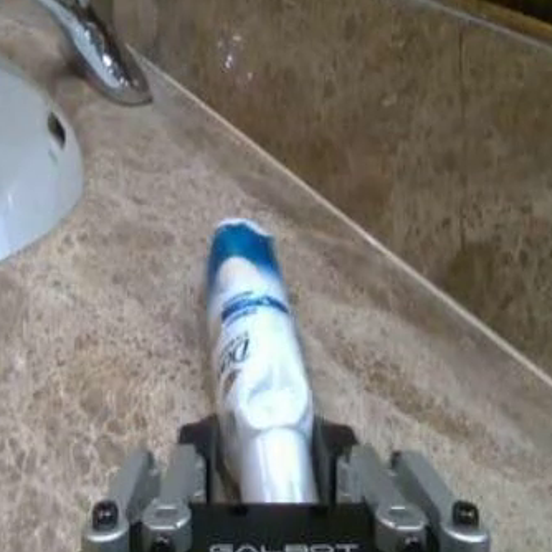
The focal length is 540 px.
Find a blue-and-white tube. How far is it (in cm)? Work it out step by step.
Location: (253, 357)
Edge pixels: (212, 366), (302, 356)
Apparent size = sqrt((302 - 212)^2 + (366 - 356)^2) = 91 px
Actual size: about 3.7 cm
Depth = focal length * actual size / apparent size = 540 * 3.7 / 91 = 22.0 cm
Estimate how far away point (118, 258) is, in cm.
31.5
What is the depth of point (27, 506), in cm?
19.2
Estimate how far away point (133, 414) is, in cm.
23.2
